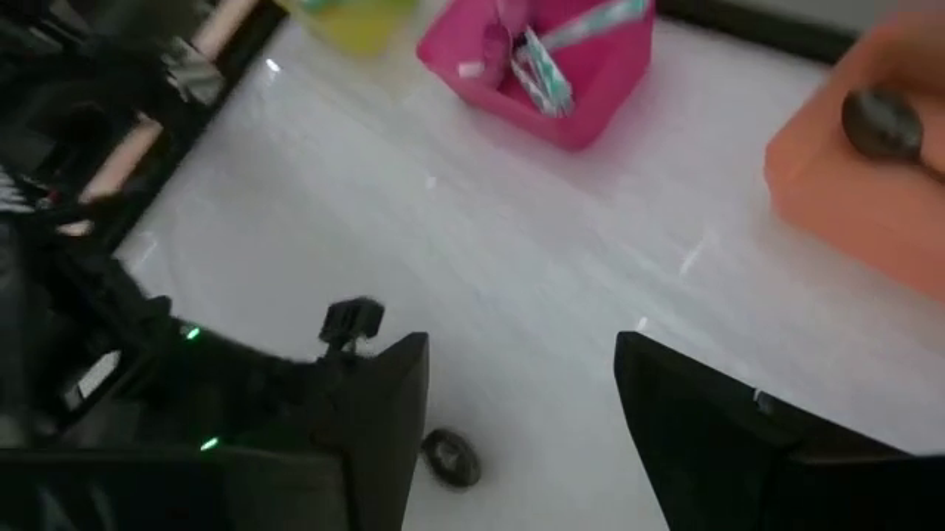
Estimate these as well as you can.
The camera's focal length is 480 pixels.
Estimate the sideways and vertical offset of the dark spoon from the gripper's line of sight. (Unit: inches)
Right by 9.6 inches, then up by 1.6 inches
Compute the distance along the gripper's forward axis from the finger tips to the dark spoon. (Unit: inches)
8.5 inches
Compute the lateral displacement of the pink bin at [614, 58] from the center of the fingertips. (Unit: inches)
Right by 3.6 inches
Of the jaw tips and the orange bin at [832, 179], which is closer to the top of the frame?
The orange bin at [832, 179]
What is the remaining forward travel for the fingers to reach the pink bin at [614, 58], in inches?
11.2 inches
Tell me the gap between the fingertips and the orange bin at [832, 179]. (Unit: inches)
12.6 inches
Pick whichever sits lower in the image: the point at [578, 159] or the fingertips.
The fingertips
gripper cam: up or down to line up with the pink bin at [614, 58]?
Up
